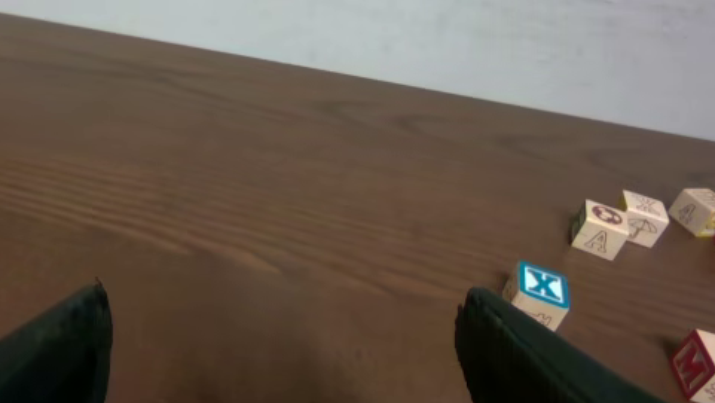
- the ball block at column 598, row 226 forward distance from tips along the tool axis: 0.23 meters.
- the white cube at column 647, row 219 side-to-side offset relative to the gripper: 0.28 meters right.
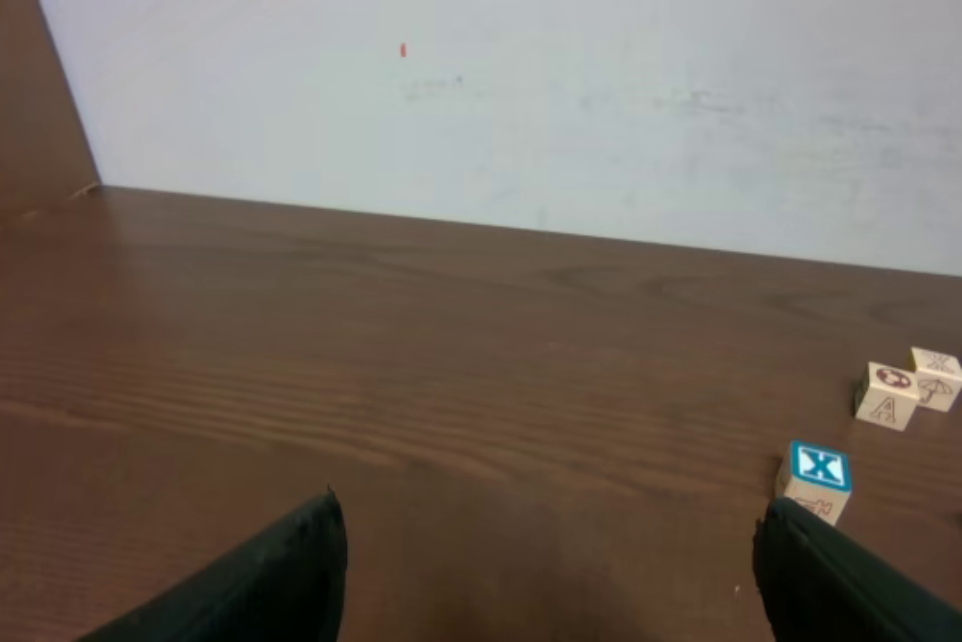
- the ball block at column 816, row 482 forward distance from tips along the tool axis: 0.16 meters.
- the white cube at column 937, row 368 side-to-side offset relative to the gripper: 0.26 meters right.
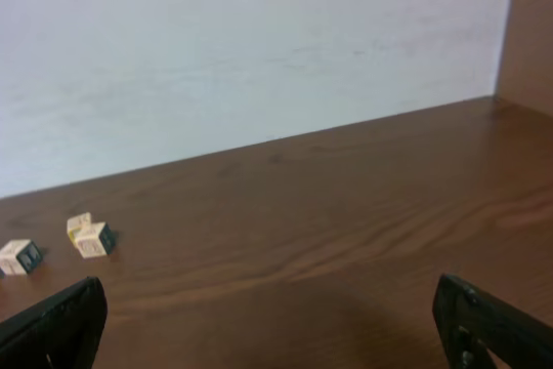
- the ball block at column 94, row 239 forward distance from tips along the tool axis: 0.26 meters.
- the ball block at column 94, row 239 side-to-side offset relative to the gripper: 0.20 meters left.
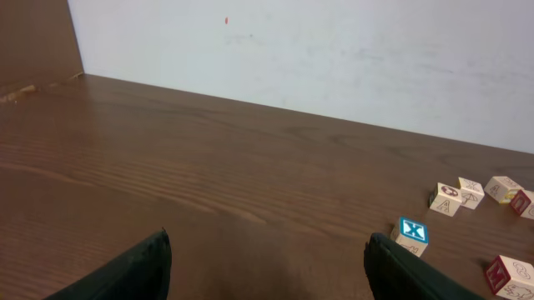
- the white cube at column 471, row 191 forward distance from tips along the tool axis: 0.24 meters.
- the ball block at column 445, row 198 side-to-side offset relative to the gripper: 0.24 meters right.
